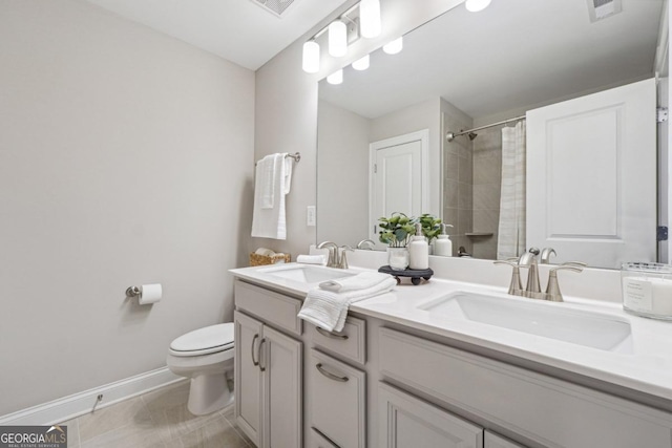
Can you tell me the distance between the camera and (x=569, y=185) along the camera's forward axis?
37.4 inches

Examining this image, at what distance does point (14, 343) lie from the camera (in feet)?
4.86

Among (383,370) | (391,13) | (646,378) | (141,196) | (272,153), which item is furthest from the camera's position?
(272,153)

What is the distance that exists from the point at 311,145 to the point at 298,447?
1572 millimetres

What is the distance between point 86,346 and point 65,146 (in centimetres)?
116

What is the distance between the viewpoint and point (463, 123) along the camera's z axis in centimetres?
121

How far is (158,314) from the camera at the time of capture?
1924mm

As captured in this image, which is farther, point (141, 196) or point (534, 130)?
point (141, 196)

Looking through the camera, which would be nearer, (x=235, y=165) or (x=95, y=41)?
(x=95, y=41)

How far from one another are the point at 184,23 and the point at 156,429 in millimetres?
2403

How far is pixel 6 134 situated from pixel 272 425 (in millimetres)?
1925

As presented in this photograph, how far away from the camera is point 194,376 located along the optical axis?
1.63 meters

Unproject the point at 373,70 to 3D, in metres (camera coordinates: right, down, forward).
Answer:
(0.20, -0.83, 1.54)

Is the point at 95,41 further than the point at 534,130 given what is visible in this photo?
Yes

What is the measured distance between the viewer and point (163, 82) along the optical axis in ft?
6.35

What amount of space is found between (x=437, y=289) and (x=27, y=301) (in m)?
2.06

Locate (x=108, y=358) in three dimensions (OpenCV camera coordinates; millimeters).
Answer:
(-1386, 820, 1749)

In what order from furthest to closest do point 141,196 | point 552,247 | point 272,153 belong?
point 272,153 → point 141,196 → point 552,247

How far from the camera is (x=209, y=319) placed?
217 cm

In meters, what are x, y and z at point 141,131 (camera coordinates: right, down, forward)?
(-1.25, -0.60, 1.85)

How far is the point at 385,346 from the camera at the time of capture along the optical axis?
0.79 m

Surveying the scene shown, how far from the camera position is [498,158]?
1118 mm

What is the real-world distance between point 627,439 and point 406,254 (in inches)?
31.1
